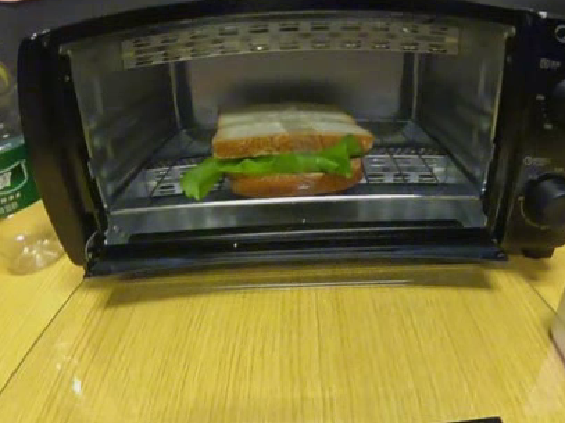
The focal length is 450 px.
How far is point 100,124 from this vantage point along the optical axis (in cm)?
26.9

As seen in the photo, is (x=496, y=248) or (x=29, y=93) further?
(x=496, y=248)

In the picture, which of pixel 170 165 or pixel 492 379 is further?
pixel 170 165

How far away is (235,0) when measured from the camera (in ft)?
0.658

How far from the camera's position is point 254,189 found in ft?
0.870

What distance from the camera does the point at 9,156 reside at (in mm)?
277

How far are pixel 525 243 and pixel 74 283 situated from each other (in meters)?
0.312

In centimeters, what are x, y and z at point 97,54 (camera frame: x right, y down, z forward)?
(-11.7, -11.9, 24.9)

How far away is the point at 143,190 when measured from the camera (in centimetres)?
29.8

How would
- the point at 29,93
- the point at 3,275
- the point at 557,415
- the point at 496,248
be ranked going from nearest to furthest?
the point at 557,415 → the point at 29,93 → the point at 496,248 → the point at 3,275

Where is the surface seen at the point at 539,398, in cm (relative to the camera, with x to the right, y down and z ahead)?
(12.1, 9.5, 16.5)

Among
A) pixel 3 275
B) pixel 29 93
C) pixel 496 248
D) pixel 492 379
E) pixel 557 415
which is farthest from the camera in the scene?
pixel 3 275

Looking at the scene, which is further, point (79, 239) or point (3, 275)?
point (3, 275)

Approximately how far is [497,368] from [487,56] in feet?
0.664

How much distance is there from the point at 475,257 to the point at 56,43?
285mm

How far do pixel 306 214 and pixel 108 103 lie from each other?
0.525 ft

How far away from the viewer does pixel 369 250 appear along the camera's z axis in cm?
26.1

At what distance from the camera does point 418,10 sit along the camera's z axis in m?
0.201

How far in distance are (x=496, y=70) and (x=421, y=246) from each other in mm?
130

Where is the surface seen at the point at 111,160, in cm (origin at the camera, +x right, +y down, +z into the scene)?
(-11.6, -4.4, 28.7)

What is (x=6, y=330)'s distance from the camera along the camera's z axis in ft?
0.827

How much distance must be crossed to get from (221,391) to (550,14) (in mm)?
283

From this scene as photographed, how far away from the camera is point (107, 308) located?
267 millimetres
